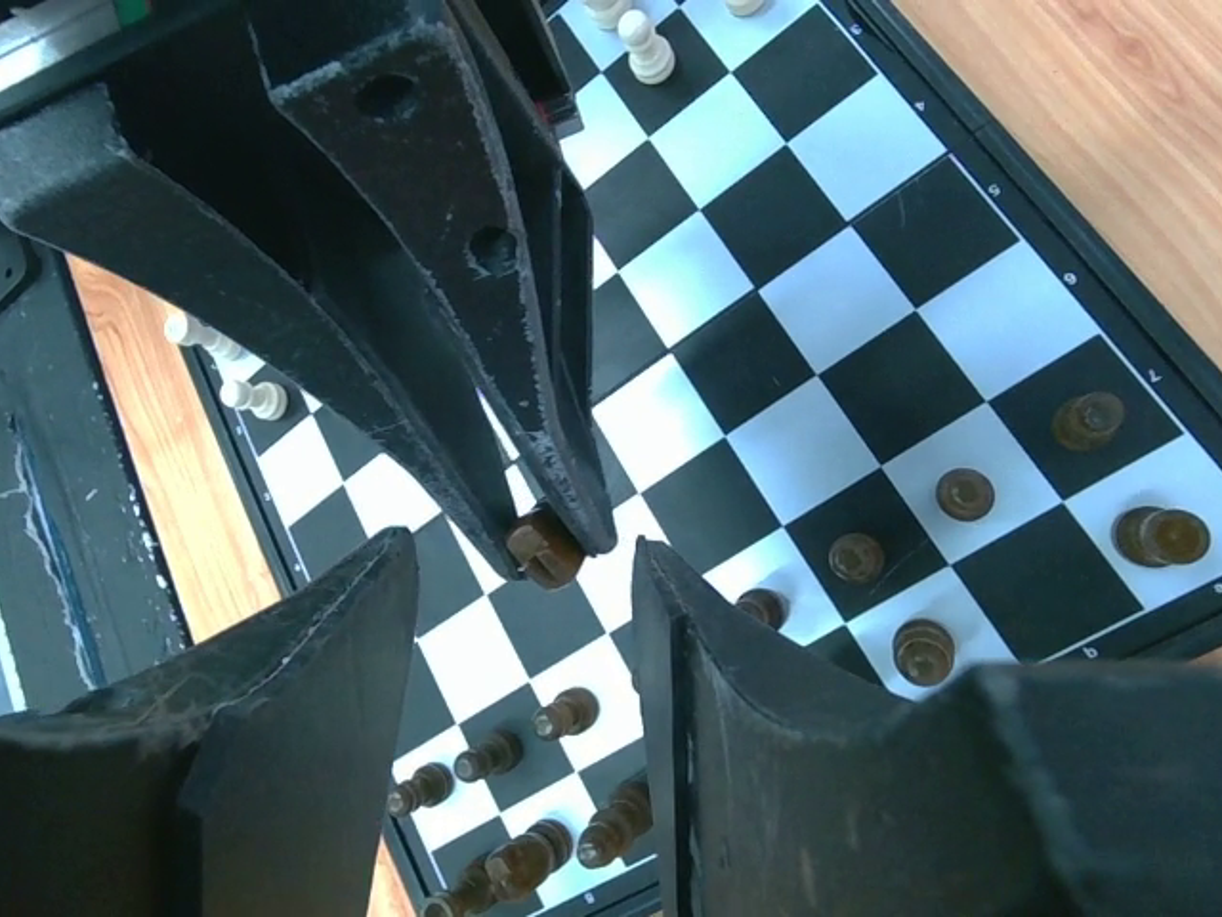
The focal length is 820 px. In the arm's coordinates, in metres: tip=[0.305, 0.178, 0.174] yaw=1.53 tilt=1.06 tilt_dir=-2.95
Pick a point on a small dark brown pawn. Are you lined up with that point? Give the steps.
Small dark brown pawn: at (569, 715)
Going straight down, the gripper lands at: (556, 554)
Gap right in the picture ≈ -0.041 m
Gap up in the picture ≈ -0.052 m
Picture right, in the arm's axes = (cos(yaw), sin(yaw)) = (cos(1.53), sin(1.53)) = (0.041, 0.999)
Picture up, in the arm's axes = (-sin(yaw), cos(yaw)) = (-0.999, 0.041)
Move = gap right * picture right + gap up * picture up = -0.041 * (0.041, 0.999) + (-0.052) * (-0.999, 0.041) = (0.050, -0.043) m
Goal = tip + move = (0.305, 0.178) + (0.050, -0.043) = (0.355, 0.135) m
Distance to move = sqrt(0.050^2 + (-0.043)^2) = 0.066 m
Lined up (within 0.02 m)? 0.066 >= 0.02, so no
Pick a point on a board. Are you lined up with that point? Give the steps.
Board: at (867, 300)
Going straight down, the gripper lands at: (556, 554)
Gap right in the picture ≈ 0.059 m
Gap up in the picture ≈ 0.080 m
Picture right, in the arm's axes = (cos(yaw), sin(yaw)) = (cos(1.53), sin(1.53)) = (0.041, 0.999)
Picture up, in the arm's axes = (-sin(yaw), cos(yaw)) = (-0.999, 0.041)
Move = gap right * picture right + gap up * picture up = 0.059 * (0.041, 0.999) + 0.080 * (-0.999, 0.041) = (-0.078, 0.062) m
Goal = tip + move = (0.305, 0.178) + (-0.078, 0.062) = (0.227, 0.240) m
Distance to move = sqrt((-0.078)^2 + 0.062^2) = 0.100 m
Lined up (within 0.02 m)? 0.100 >= 0.02, so no
